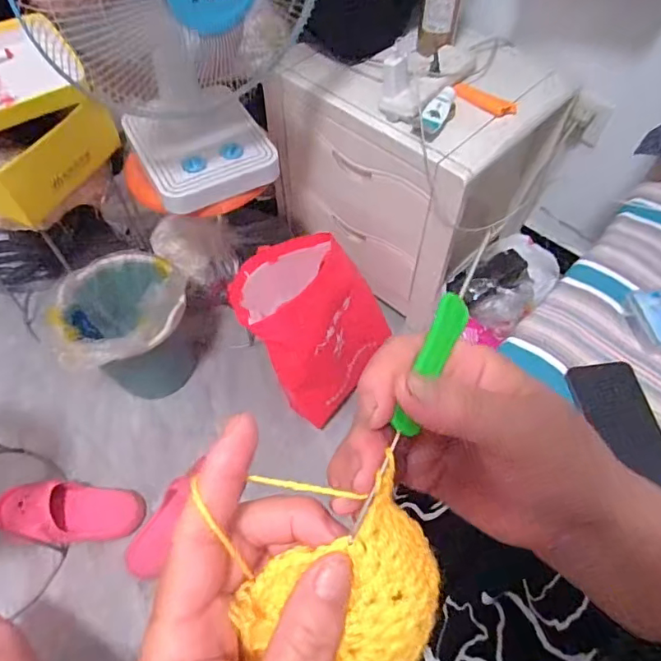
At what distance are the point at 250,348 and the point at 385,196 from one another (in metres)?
0.485

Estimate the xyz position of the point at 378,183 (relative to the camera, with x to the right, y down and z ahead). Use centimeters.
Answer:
(9.8, -29.9, 105.1)

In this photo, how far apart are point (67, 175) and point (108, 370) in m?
0.436

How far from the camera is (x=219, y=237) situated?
1.249 metres

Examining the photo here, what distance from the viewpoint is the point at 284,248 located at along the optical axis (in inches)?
41.95

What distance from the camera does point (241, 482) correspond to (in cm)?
18.0

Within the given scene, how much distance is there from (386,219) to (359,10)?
413mm

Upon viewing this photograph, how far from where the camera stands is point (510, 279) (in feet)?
3.466

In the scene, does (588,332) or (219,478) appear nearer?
(219,478)

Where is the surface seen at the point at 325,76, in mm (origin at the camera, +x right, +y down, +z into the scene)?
(-11, -546, 1108)

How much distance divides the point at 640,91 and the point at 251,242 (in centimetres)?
91.9

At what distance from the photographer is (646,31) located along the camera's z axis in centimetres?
101.1

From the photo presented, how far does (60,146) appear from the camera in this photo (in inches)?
34.94

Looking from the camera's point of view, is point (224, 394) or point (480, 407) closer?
point (480, 407)

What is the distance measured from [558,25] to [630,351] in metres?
0.878

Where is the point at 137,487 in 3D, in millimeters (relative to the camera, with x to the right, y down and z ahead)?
(-414, 338, 1109)

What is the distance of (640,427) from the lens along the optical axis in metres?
0.574

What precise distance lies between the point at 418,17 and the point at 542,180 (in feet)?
1.616

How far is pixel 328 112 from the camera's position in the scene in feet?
3.377

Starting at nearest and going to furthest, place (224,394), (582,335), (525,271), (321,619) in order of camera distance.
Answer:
1. (321,619)
2. (582,335)
3. (525,271)
4. (224,394)

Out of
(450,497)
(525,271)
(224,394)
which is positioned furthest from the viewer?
(224,394)

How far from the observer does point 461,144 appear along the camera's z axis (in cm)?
93.3

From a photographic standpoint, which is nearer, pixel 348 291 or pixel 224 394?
pixel 348 291
